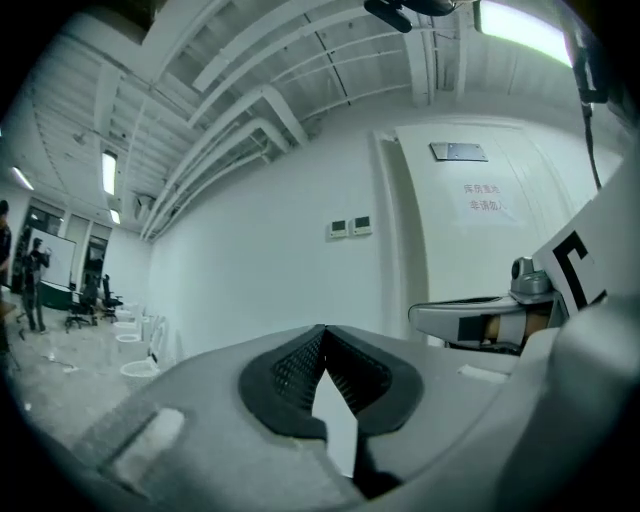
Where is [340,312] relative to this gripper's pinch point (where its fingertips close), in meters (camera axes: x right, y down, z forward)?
(0.069, 0.192, 0.473)

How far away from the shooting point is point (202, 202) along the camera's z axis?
1.426m

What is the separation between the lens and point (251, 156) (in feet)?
3.170

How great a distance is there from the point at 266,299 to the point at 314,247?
0.376m

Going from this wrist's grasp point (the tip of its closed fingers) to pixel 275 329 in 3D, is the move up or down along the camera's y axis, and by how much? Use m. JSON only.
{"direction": "down", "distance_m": 0.331}

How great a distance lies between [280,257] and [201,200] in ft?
5.040

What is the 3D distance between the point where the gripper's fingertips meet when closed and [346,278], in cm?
51.0

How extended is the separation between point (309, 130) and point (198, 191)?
1.288m

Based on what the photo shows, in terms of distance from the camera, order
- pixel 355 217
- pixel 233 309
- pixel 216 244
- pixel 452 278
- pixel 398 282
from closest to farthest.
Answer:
pixel 452 278 < pixel 398 282 < pixel 355 217 < pixel 233 309 < pixel 216 244

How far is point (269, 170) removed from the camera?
1.005 m

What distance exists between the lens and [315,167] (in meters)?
0.821

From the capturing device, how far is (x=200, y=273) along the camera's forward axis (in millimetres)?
1096

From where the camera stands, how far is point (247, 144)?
984 mm

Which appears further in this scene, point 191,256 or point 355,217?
point 191,256

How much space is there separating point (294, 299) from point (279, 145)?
3.323 ft

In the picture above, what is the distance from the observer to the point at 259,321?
73.2 centimetres

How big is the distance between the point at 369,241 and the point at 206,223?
1.475 meters

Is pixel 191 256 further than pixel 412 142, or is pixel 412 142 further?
pixel 191 256

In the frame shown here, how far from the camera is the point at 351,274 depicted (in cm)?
60.3

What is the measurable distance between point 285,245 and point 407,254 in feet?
1.875

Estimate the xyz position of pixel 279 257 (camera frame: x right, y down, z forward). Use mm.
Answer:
(-220, 28, 771)

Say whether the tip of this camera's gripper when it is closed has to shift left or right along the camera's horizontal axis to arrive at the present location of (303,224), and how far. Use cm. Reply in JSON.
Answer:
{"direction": "left", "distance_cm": 10.0}

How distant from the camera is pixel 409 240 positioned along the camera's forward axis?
53.0cm

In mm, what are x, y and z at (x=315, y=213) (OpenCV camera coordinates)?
(-30, -195, 742)

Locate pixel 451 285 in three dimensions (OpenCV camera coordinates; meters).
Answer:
(0.424, 0.109, 0.396)

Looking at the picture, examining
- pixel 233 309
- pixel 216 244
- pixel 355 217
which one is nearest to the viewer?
pixel 355 217
